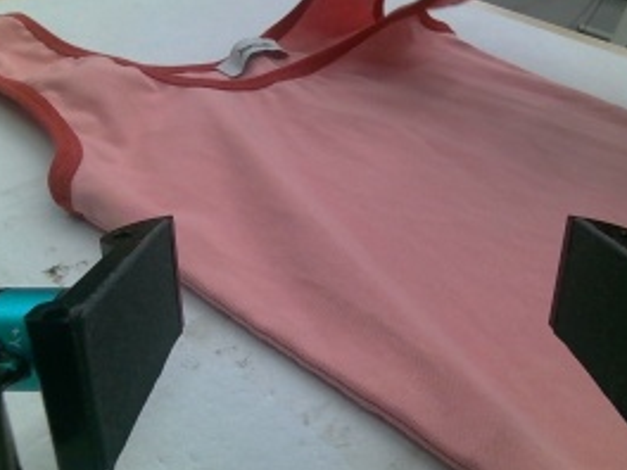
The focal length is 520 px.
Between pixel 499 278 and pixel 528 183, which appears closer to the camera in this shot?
pixel 499 278

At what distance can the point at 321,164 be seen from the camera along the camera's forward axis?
9.42 inches

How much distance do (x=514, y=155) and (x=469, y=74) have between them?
0.347ft

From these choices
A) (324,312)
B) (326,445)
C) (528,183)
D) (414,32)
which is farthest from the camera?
(414,32)

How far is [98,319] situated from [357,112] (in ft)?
0.783

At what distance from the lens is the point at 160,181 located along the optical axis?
211 millimetres

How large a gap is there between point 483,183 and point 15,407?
0.209m

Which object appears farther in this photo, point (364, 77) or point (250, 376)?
point (364, 77)

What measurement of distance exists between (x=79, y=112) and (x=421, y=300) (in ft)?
0.543

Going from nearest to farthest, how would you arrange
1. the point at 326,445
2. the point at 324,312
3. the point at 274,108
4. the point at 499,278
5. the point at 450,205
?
the point at 326,445
the point at 324,312
the point at 499,278
the point at 450,205
the point at 274,108

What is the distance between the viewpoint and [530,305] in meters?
0.186

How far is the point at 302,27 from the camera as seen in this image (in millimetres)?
344

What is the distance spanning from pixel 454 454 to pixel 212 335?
76 millimetres

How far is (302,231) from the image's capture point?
0.199 meters

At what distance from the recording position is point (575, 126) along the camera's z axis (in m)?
0.313

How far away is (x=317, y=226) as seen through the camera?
202mm

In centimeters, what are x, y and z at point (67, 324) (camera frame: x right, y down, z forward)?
(-3.2, 1.2, 6.7)

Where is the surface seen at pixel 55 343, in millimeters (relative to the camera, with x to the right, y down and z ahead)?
(-34, 14, 67)

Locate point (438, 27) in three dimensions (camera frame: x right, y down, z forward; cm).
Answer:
(9.9, -16.5, 40.8)

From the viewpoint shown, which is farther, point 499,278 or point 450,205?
point 450,205

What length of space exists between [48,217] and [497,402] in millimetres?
162

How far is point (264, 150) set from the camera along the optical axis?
24.2 cm

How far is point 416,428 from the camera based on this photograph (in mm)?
138
